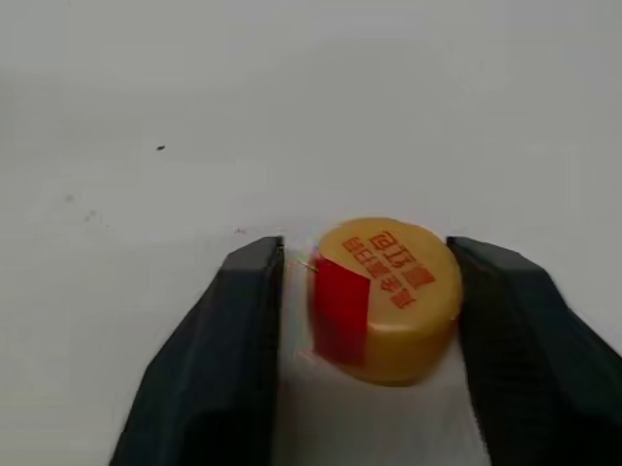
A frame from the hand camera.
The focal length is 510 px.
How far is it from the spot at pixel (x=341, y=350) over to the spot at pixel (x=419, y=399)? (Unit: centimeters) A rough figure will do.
Around 2 centimeters.
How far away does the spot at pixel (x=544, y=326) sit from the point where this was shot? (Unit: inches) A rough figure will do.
3 inches from the camera.
